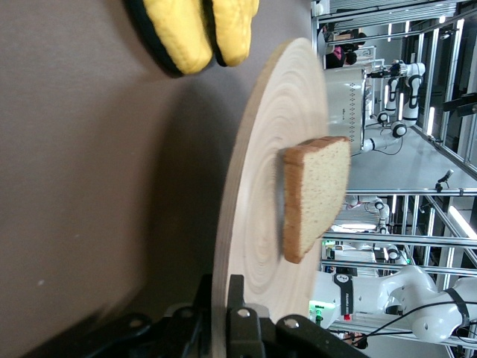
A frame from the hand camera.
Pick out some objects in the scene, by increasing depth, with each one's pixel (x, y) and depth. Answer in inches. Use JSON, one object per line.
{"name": "yellow black glove", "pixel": [184, 36], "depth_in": 6.0}
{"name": "bread slice", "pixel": [316, 172], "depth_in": 9.7}

